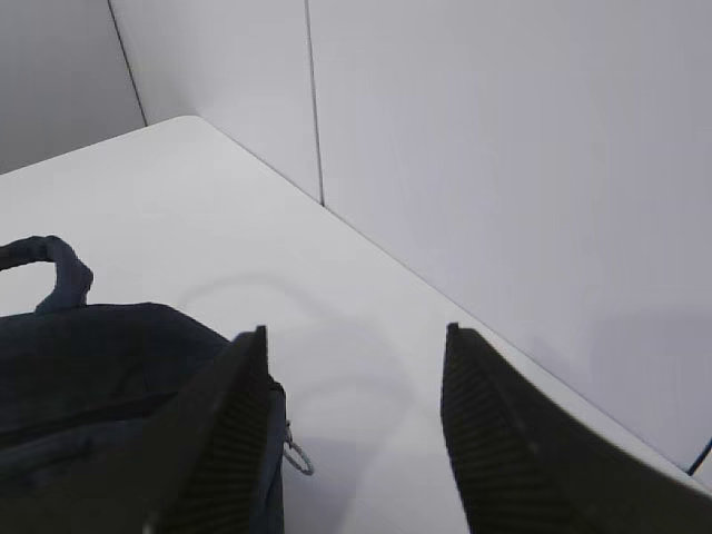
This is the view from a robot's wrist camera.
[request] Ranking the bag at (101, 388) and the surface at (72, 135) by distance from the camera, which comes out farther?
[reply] the surface at (72, 135)
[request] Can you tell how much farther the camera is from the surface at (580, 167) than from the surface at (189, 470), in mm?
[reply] 251 millimetres
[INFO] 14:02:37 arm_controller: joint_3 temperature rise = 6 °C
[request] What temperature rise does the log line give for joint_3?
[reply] 6 °C
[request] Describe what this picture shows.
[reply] A dark fabric bag with a strap and a zipper pull sits on a white surface beside pale grey panels, with two dark gripper fingers in the foreground.
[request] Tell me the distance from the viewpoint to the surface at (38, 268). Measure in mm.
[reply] 545 millimetres
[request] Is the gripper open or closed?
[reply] It is open.
